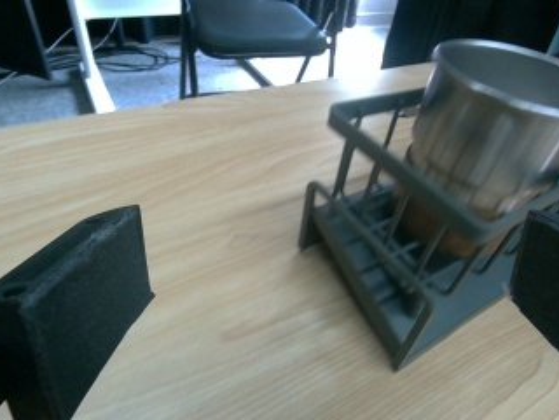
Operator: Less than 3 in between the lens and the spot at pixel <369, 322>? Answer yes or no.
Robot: No.
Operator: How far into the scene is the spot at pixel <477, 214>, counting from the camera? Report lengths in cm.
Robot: 17.2 cm.
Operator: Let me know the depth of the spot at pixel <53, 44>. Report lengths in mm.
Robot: 1649 mm.
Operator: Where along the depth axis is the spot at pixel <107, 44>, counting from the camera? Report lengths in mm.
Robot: 1801 mm.
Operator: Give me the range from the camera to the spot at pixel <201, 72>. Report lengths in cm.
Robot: 176.4 cm.
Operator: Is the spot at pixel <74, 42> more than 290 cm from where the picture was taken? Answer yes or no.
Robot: No.
